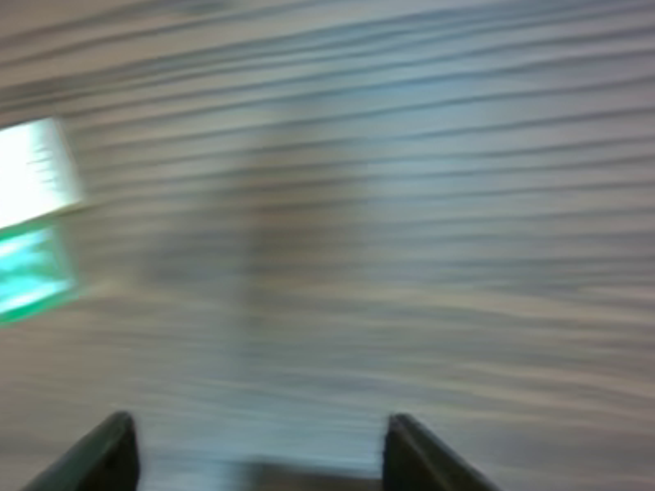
Let me know the depth of point (266, 322).
1) 202 mm
2) 129 mm
1

what depth is point (437, 373) at
1) 205 mm
2) 355 mm
1

Between point (314, 302) and point (127, 444), which is at greater depth?
1) point (314, 302)
2) point (127, 444)
1

